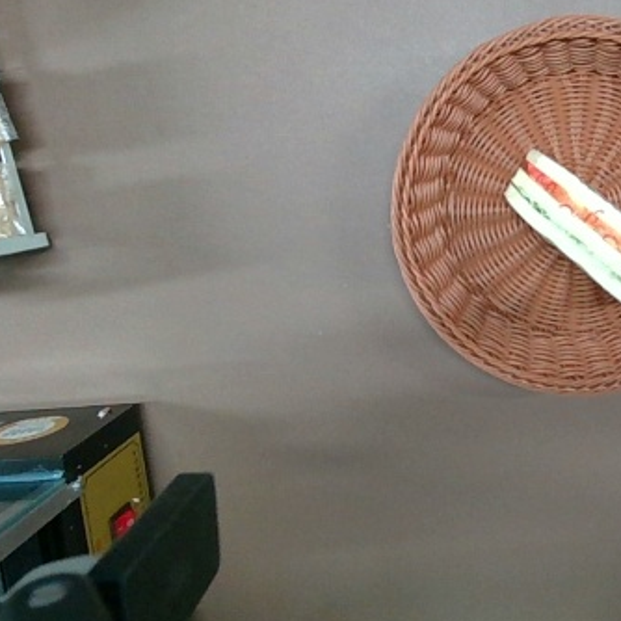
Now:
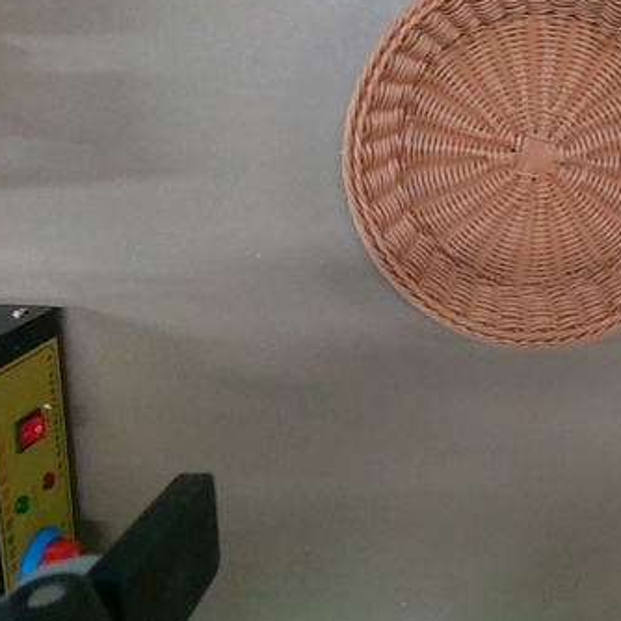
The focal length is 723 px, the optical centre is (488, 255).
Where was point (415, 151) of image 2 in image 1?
[459, 217]
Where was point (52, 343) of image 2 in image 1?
[136, 438]
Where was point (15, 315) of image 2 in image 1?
[100, 415]
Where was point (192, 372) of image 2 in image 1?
[268, 453]
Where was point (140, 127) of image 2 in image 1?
[200, 225]
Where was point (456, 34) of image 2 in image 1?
[485, 102]
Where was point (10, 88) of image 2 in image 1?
[80, 204]
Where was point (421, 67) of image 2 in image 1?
[456, 138]
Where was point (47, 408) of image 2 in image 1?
[136, 501]
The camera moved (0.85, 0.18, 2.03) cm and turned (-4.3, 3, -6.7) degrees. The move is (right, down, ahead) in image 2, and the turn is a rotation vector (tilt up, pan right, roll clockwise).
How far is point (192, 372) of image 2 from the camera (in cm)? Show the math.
Same point in image 1: (268, 453)
Lens distortion: small
With the camera's turn undone = (268, 453) rotated by (4.3, -3, 6.7) degrees = (211, 370)
Shift in x = 211 − 192 = 19 px
Pixels from centre = 211 − 488 = -277 px
Depth = (focal length × move right − pixels from centre × move ahead) / shift = (723 × 0.85 − (-277) × 2.03) / 19 = (614.55 − (-562.31)) / 19 = 1176.86 / 19 = 61.9 cm
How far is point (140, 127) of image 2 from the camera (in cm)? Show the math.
Same point in image 1: (200, 225)
Lens distortion: small
With the camera's turn undone = (200, 225) rotated by (4.3, -3, 6.7) degrees = (162, 132)
Shift in x = 162 − 140 = 22 px
Pixels from centre = 162 − 488 = -326 px
Depth = (focal length × move right − pixels from centre × move ahead) / shift = (723 × 0.85 − (-326) × 2.03) / 22 = (614.55 − (-661.78)) / 22 = 1276.33 / 22 = 58.0 cm
